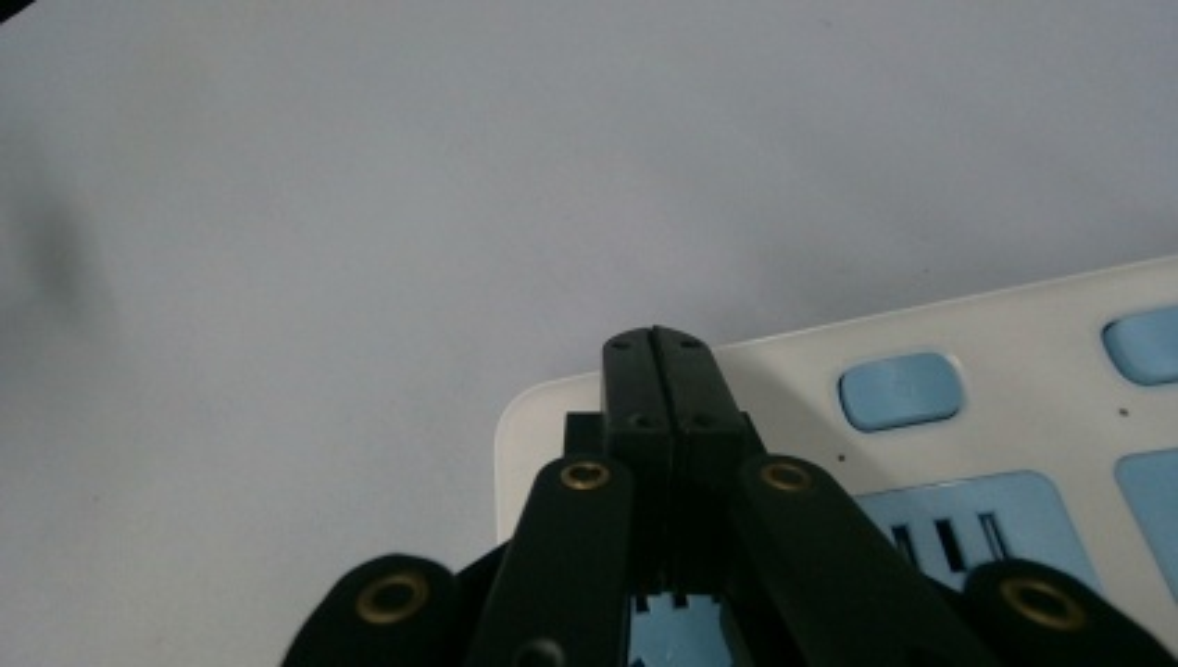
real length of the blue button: 0.02 m
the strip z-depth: 0.10 m
